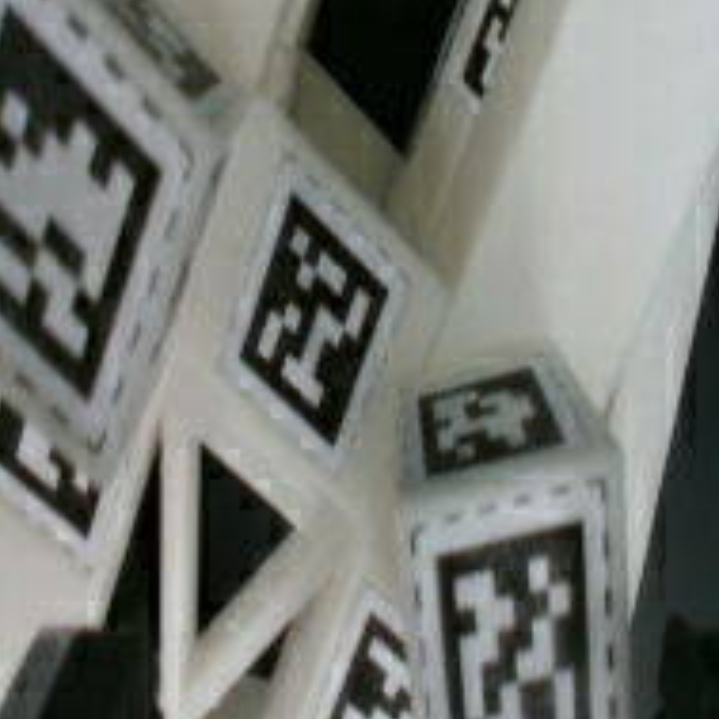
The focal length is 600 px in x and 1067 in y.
3D dist the surface at (100, 405) to the surface at (306, 648): 65 mm
the surface at (245, 241) depth estimate: 105 mm
the surface at (81, 321) distance from lens: 76 mm
closer: the surface at (43, 568) or the surface at (500, 660): The surface at (500, 660)
distance from camera to the surface at (671, 237): 105 mm
d(the surface at (43, 568), the surface at (81, 321)): 53 mm
nearer to lens (the surface at (306, 648) / the surface at (100, 405)): The surface at (100, 405)
